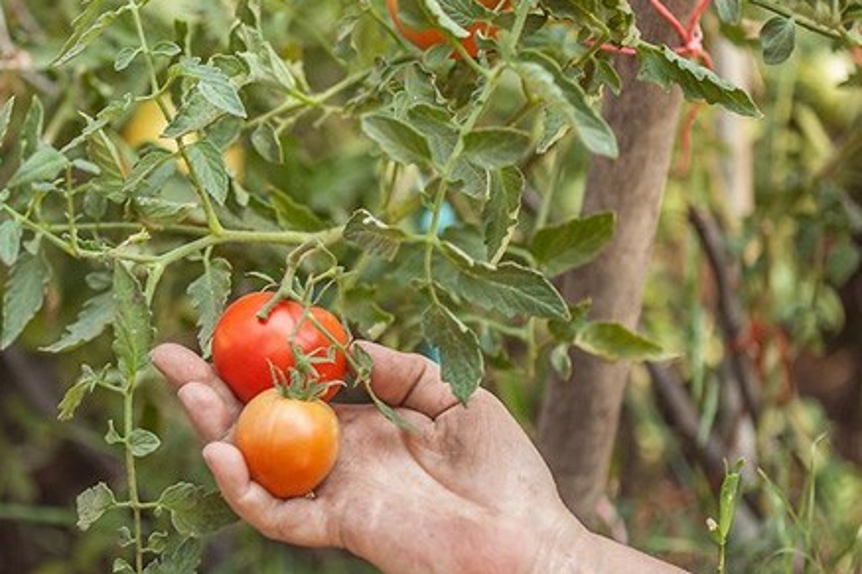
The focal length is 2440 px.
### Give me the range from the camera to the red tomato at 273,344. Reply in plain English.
From the viewpoint of this photo, the red tomato at 273,344 is 115 cm away.

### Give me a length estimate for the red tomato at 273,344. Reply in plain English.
The actual length of the red tomato at 273,344 is close to 6 cm.

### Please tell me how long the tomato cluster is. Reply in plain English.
The physical length of the tomato cluster comes to roughly 10 cm.

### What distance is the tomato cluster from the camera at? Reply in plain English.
The distance from the camera to the tomato cluster is 115 cm.

